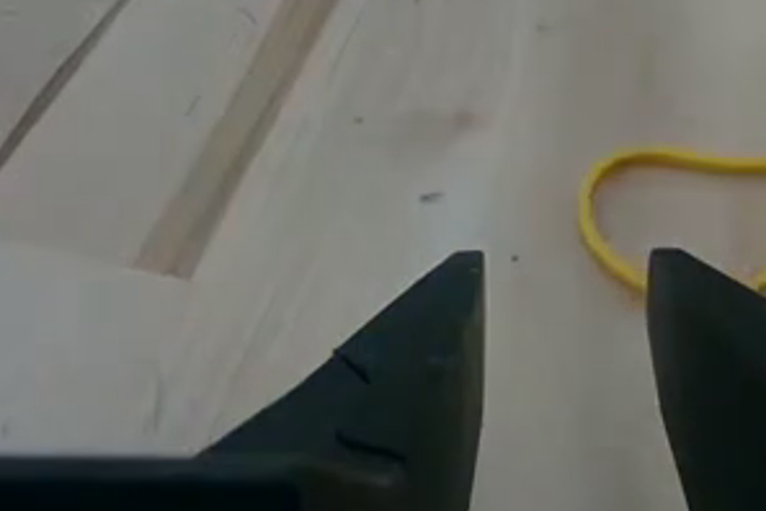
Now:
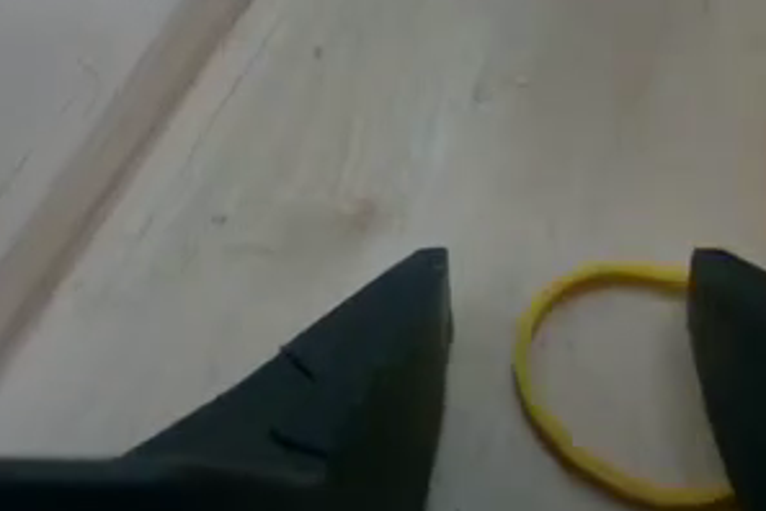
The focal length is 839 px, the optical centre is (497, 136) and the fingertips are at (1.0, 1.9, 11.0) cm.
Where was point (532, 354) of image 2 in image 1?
[592, 208]
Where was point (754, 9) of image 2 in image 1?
out of view
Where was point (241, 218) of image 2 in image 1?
[373, 119]
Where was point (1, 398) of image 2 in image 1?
[217, 245]
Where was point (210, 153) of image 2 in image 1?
[344, 73]
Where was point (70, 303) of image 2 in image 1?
[261, 171]
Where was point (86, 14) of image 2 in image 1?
out of view
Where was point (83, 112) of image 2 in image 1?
[246, 44]
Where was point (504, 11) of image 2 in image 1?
out of view
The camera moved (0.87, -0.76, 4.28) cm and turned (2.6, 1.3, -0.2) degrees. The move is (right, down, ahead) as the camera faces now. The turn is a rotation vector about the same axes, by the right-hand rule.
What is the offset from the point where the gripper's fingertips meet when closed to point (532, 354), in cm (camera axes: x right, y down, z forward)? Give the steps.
In image 1: (592, 208)
Lens distortion: small
Corrected for the turn = (592, 208) rotated by (-2.6, -1.3, 0.2) degrees = (573, 247)
Parallax in y = 247 - 354 = -107 px
Pixels from centre = 247 - 136 = 111 px
Depth = (focal length · move down - pixels from centre · move ahead) / parallax = (839 · (-0.76) - 111 · 4.28) / (-107) = (-637.64 - 475.08) / (-107) = -1112.72 / (-107) = 10.4 cm
Right of the camera = (x - centre x) · depth / focal length = (532 - 497) · 10.4 / 839 = 0.4 cm
Down from the camera = (y - centre y) · depth / focal length = (354 - 136) · 10.4 / 839 = 2.7 cm
From the fingertips = (right, down, depth) - fingertips = (0.4, 2.7, 10.4) - (1.0, 1.9, 11.0) = (-0.6, 0.8, -0.6) cm
Between the fingers? yes
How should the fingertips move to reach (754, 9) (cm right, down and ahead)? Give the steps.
In image 1: out of view, so can't triangulate
Depth by eye ≈ 15.5 cm
Right of the camera = (x - centre x) · depth / focal length = (754 - 497) · 15.5 / 839 = 4.7 cm
Down from the camera = (y - centre y) · depth / focal length = (9 - 136) · 15.5 / 839 = -2.3 cm
From the fingertips = (right, down, depth) - fingertips = (4.7, -2.3, 15.5) - (1.0, 1.9, 11.0) = (3.7, -4.2, 4.5) cm
Between the fingers? no
